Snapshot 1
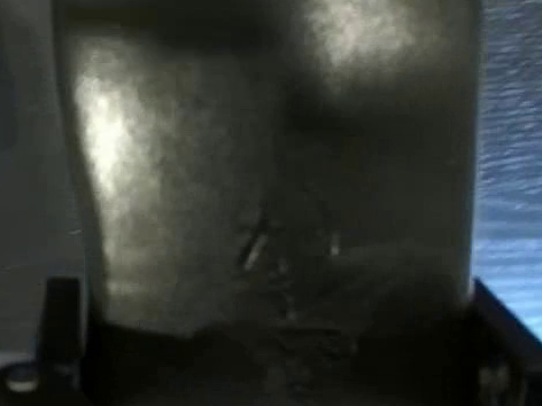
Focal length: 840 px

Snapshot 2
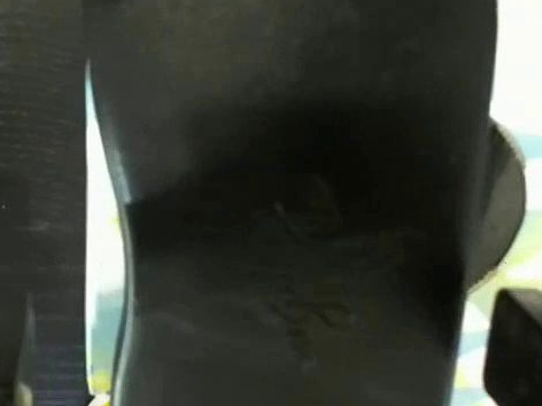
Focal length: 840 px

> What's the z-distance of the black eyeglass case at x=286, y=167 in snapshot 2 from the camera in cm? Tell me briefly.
Estimated at 15.7 centimeters.
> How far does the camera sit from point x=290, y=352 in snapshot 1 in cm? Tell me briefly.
The camera is 14.8 centimeters from point x=290, y=352 in snapshot 1.
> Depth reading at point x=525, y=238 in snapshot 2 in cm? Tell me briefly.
Approximately 21.4 centimeters.
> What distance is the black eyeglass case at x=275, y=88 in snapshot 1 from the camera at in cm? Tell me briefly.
About 13.8 centimeters.
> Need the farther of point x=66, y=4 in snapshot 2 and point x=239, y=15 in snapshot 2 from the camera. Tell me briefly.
Point x=66, y=4 in snapshot 2 is the more distant one.
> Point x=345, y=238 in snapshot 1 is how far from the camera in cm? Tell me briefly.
Its depth is about 14.6 centimeters.
